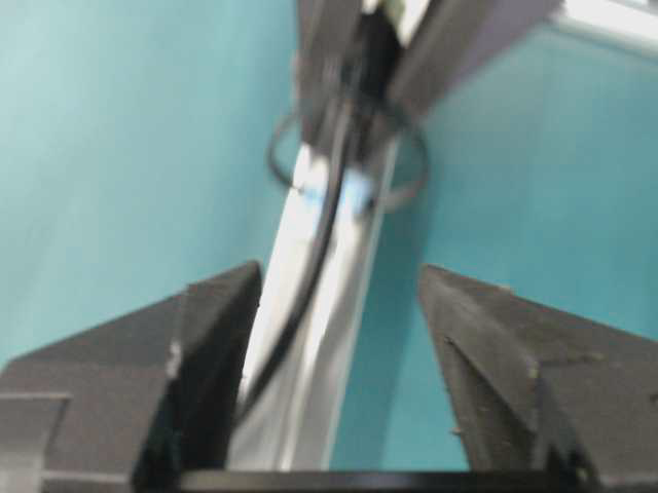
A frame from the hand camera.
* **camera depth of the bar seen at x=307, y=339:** 0.207 metres
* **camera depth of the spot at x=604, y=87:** 0.273 metres
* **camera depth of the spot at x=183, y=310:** 0.103 metres
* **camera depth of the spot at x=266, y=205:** 0.234 metres
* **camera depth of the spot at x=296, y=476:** 0.069 metres
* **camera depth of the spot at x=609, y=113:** 0.269 metres
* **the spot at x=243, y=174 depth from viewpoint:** 0.236 metres
